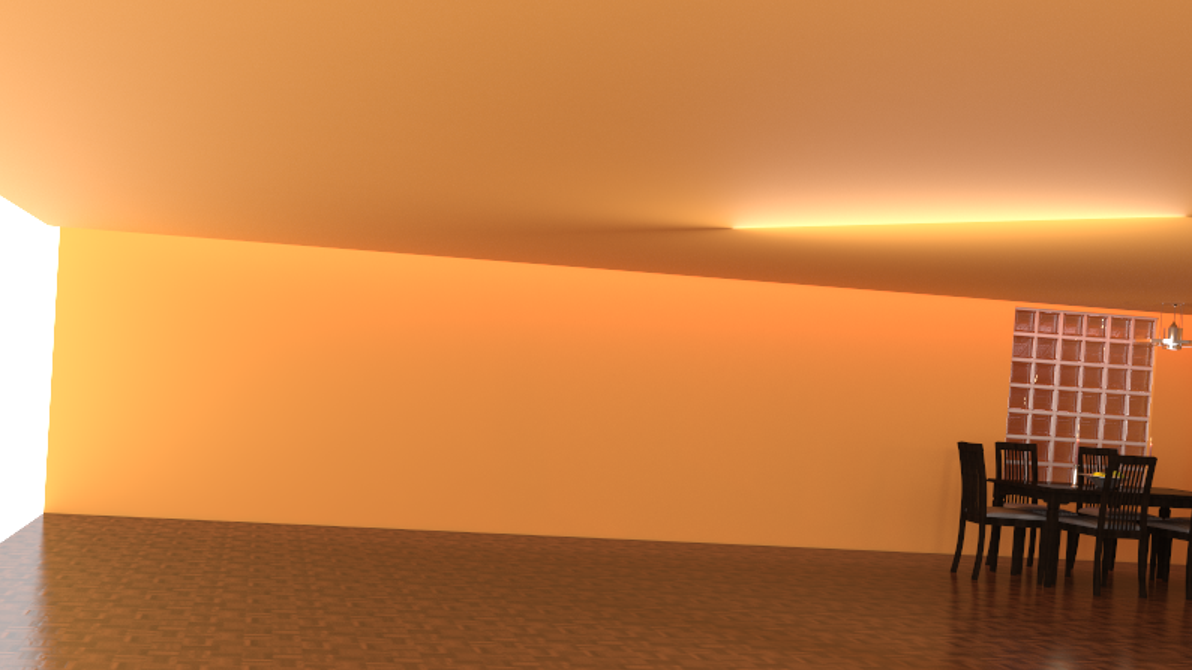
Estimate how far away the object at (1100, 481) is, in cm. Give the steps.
Edge pixels: (1076, 486), (1131, 480)
Real size ≈ 33.9 cm
Size in pixels = √((1131 − 1076)² + (486 − 480)²) = 55 px
Focal length ≈ 1330 px
Distance from the camera = focal length × real size ÷ size in pixels = 1330 × 33.9 ÷ 55 = 819.8 cm
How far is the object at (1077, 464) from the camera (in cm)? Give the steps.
Edge pixels: (1077, 441), (1076, 486)
Real size ≈ 27.2 cm
Size in pixels = √((1077 − 1076)² + (486 − 441)²) = 45 px
Distance from the camera = focal length × real size ÷ size in pixels = 1330 × 27.2 ÷ 45 = 803.9 cm
